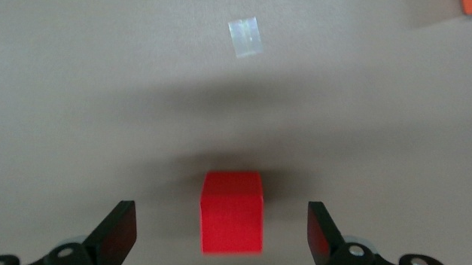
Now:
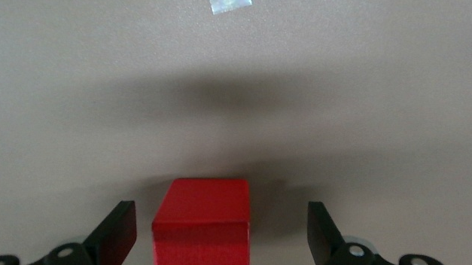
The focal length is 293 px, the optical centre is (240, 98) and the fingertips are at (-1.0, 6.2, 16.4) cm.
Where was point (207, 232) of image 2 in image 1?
[235, 208]
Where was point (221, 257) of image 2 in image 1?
[244, 225]
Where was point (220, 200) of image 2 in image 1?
[241, 187]
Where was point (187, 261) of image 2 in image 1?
[222, 230]
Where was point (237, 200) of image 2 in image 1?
[253, 187]
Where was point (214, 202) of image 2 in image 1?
[237, 188]
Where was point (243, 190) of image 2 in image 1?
[257, 179]
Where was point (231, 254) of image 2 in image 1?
[251, 223]
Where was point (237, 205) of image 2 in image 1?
[254, 189]
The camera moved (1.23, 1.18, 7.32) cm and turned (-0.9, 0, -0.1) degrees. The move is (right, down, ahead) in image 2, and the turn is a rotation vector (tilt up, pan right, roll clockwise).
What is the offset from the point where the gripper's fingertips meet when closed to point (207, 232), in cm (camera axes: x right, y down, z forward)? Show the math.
In image 1: (235, 208)
Lens distortion: small
Corrected for the turn = (235, 208) rotated by (0.9, 0, 0.1) degrees = (235, 203)
Shift in y = 203 - 232 = -29 px
Pixels from centre = 203 - 98 = 105 px
Depth = (focal length · move down - pixels from centre · move ahead) / shift = (293 · 1.18 - 105 · 7.32) / (-29) = (345.74 - 768.6) / (-29) = -422.86 / (-29) = 14.6 cm
Right of the camera = (x - centre x) · depth / focal length = (207 - 240) · 14.6 / 293 = -1.6 cm
Down from the camera = (y - centre y) · depth / focal length = (232 - 98) · 14.6 / 293 = 6.7 cm
From the fingertips = (right, down, depth) - fingertips = (-1.6, 6.7, 14.6) - (-1.0, 6.2, 16.4) = (-0.6, 0.5, -1.8) cm
Would the fingertips close on that exact spot? yes
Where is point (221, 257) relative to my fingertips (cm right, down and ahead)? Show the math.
In image 1: (244, 225)
Lens distortion: small
Corrected for the turn = (244, 225) rotated by (0.9, 0, 0.1) degrees = (244, 220)
Shift in y = 220 - 257 = -37 px
Pixels from centre = 220 - 98 = 122 px
Depth = (focal length · move down - pixels from centre · move ahead) / shift = (293 · 1.18 - 122 · 7.32) / (-37) = (345.74 - 893.04) / (-37) = -547.3 / (-37) = 14.8 cm
Right of the camera ≈ -1.0 cm
Down from the camera ≈ 8.2 cm
From the fingertips = (right, down, depth) - fingertips = (-1.0, 8.2, 14.8) - (-1.0, 6.2, 16.4) = (0.0, 2.0, -1.6) cm
Would the fingertips close on that exact spot? maybe
